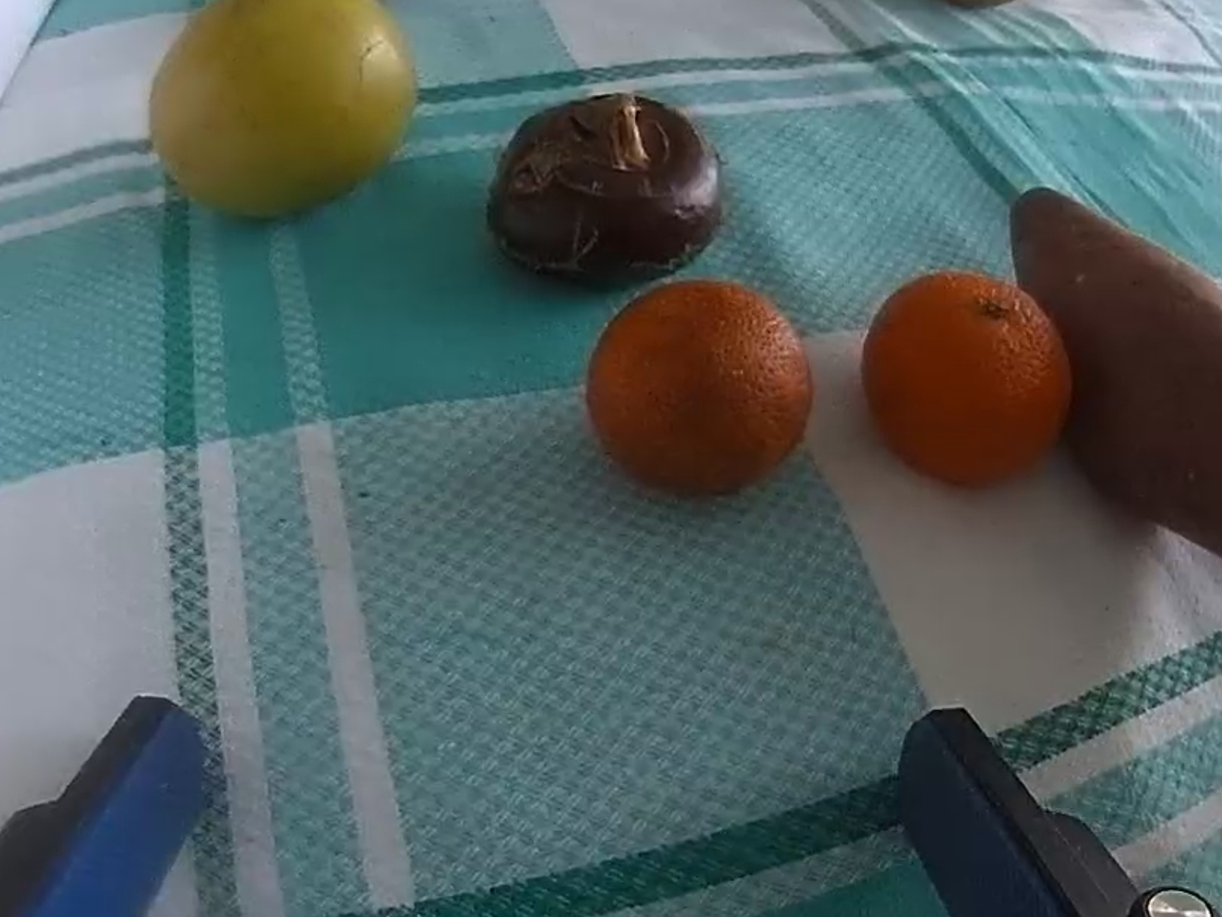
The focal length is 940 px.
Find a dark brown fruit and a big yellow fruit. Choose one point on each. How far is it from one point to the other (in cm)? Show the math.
Dark brown fruit: at (611, 188), depth ≈ 15.5 cm
Big yellow fruit: at (283, 93), depth ≈ 15.6 cm
Offset in the image plane ≈ 6.2 cm
Depth offset = 15.6 - 15.5 = 0.1 cm
Distance = √(offset in the image plane² + depth offset²) = √(6.2² + 0.1²) = 6.2 cm
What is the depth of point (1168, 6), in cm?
29.0
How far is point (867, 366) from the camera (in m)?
0.147
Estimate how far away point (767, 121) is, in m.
0.205
